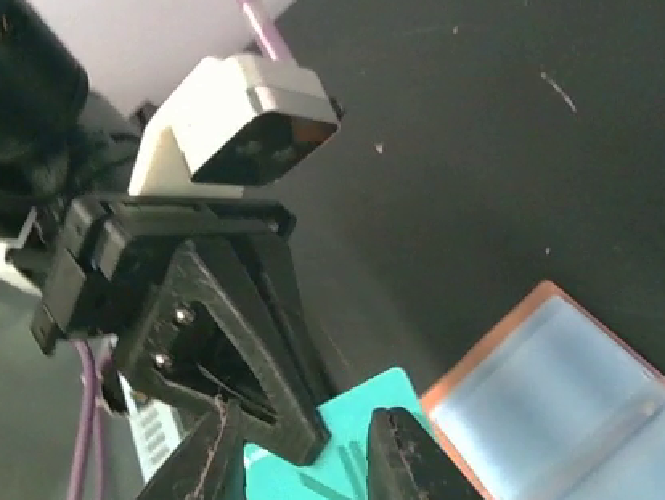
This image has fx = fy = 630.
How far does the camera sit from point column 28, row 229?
28.0 cm
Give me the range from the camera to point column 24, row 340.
61.2 cm
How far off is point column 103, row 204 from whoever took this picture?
20.8 cm
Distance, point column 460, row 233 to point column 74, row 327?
25.8 cm
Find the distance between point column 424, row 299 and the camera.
39.6 cm
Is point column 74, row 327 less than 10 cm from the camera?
No
